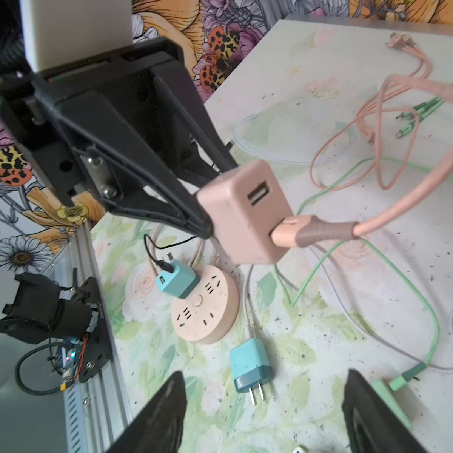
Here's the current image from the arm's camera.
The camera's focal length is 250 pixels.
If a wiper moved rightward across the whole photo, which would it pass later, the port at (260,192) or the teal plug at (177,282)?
the port

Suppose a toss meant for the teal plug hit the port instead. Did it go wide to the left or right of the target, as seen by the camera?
right

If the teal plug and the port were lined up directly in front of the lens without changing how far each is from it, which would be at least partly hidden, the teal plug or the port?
the teal plug

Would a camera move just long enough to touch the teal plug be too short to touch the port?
no

